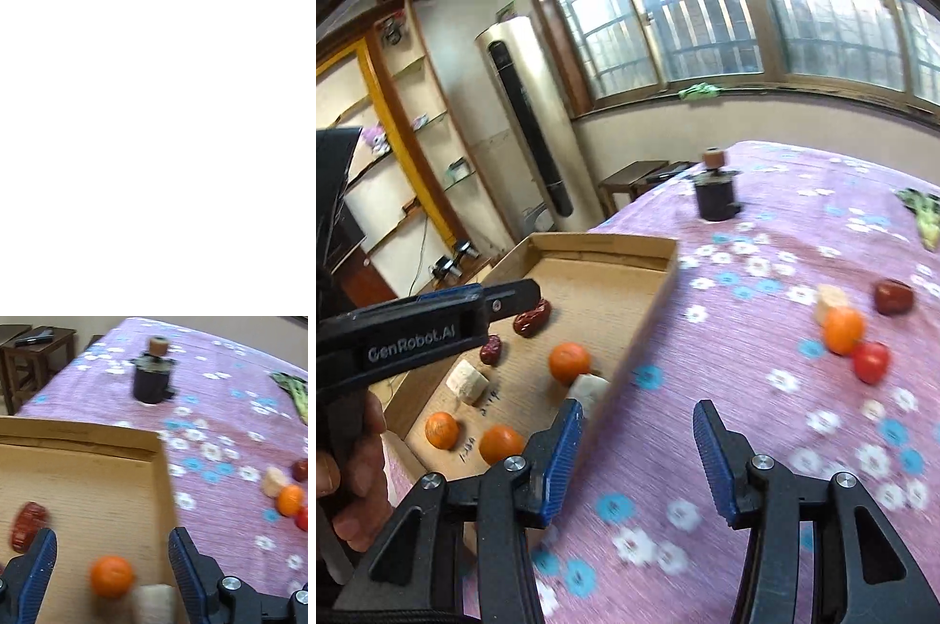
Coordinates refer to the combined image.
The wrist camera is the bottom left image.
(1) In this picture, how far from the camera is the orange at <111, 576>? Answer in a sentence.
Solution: That's 17.4 cm.
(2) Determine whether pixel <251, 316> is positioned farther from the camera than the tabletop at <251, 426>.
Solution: Yes.
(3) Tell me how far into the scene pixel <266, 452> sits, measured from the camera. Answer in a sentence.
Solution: It's about 34.2 cm away.
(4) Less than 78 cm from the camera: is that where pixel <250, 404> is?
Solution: Yes.
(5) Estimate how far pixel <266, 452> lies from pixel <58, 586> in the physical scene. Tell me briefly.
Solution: Somewhere around 30.6 cm.
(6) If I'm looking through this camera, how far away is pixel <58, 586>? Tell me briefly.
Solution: Estimated at 17.8 cm.
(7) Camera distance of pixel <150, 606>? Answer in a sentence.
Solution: That's 16.7 cm.
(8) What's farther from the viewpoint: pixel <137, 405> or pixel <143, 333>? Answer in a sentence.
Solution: Pixel <143, 333> is more distant.
